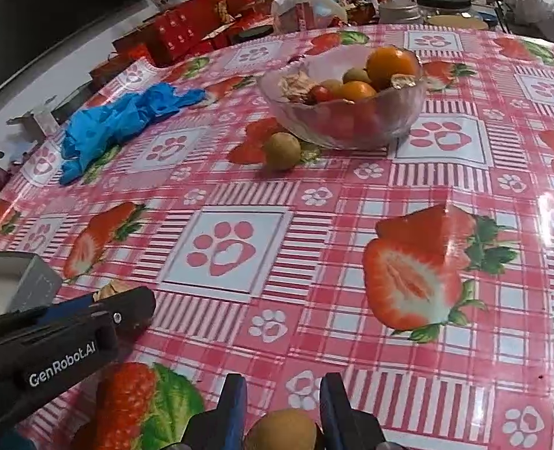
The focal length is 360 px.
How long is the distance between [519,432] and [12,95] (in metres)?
2.227

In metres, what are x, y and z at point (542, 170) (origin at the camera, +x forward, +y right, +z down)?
(0.191, 0.178, -0.047)

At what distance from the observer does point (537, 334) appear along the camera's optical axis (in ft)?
0.405

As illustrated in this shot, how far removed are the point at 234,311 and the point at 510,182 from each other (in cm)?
18.7

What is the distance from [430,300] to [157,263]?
0.554ft

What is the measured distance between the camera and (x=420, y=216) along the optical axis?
0.191m

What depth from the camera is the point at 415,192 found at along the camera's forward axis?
0.206 meters

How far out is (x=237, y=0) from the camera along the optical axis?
2368 millimetres

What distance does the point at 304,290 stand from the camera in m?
0.178

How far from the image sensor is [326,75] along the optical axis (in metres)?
0.288

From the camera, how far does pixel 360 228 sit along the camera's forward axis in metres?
0.197

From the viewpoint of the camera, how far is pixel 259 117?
32.9 cm

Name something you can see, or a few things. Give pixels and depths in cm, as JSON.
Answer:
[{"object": "kiwi", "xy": [283, 449], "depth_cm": 8.6}]

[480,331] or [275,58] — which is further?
[275,58]

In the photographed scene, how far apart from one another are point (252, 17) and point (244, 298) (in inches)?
100.47

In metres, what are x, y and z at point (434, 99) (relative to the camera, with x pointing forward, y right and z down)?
(0.278, 0.135, -0.116)

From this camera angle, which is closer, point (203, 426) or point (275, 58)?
point (203, 426)

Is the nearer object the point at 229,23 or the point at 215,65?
the point at 215,65
